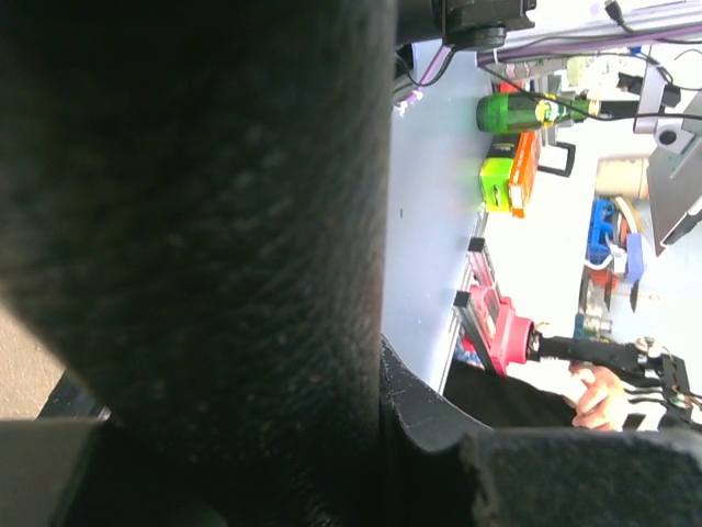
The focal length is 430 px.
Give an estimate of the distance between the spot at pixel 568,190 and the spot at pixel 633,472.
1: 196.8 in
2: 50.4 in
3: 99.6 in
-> 3
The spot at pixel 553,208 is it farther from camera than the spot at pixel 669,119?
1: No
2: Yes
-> 2
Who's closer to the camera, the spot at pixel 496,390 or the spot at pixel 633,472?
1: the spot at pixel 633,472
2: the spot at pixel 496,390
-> 1
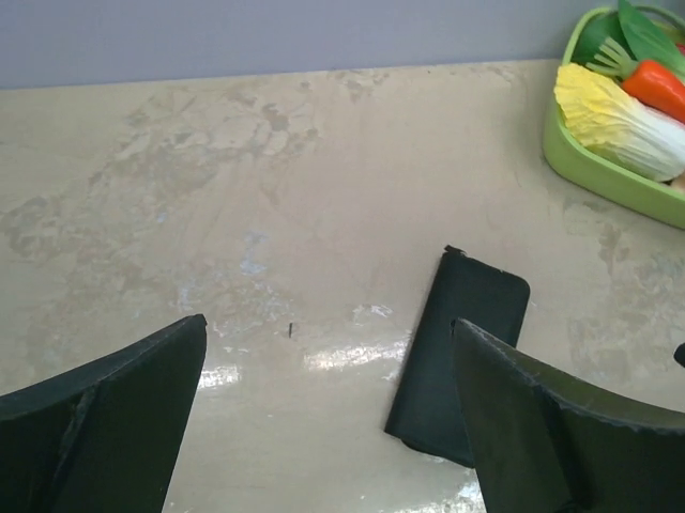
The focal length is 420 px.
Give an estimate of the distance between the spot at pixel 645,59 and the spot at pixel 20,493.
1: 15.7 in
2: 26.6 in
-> 2
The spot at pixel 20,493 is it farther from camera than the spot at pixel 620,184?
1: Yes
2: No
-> 2
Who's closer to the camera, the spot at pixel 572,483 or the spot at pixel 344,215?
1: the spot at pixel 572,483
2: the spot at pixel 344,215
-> 1
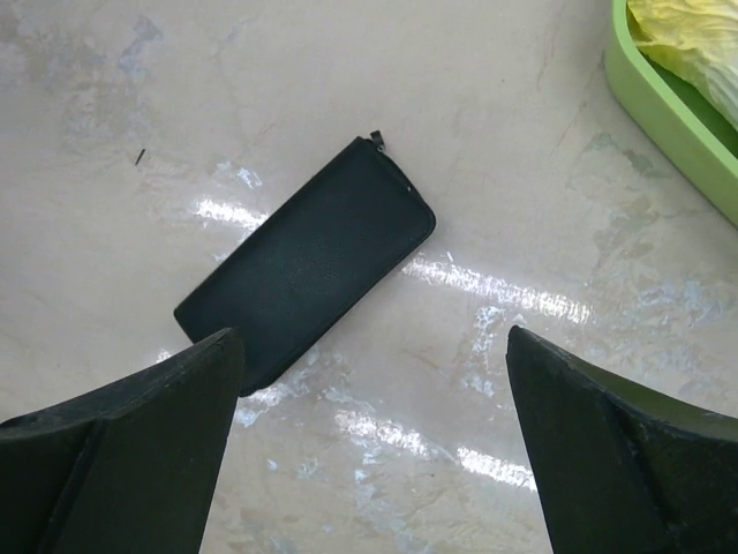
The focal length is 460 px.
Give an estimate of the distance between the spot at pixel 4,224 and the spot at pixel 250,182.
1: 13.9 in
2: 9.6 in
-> 2
